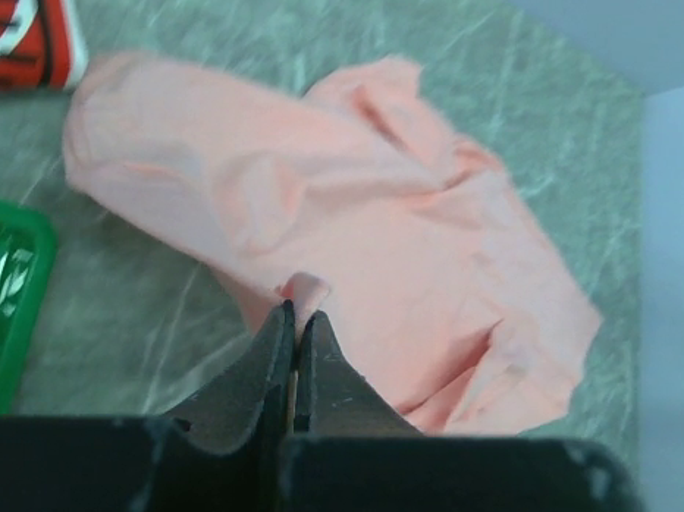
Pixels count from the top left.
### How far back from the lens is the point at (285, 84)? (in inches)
approx. 18.9 inches

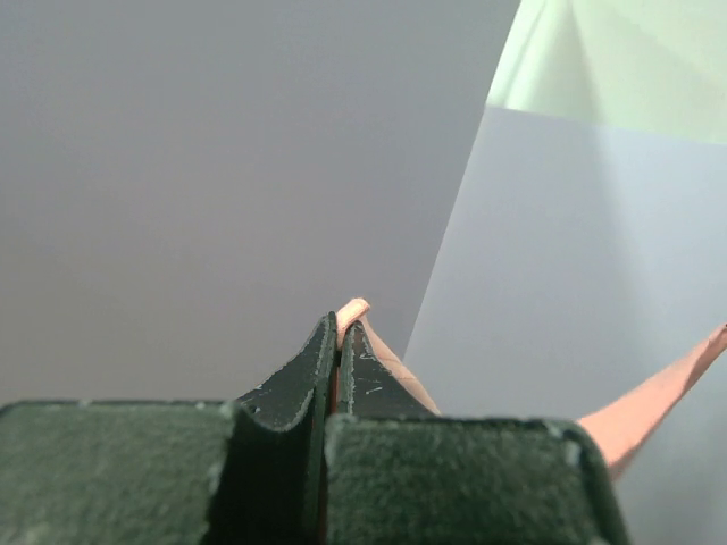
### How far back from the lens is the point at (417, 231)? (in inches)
approx. 40.4 inches

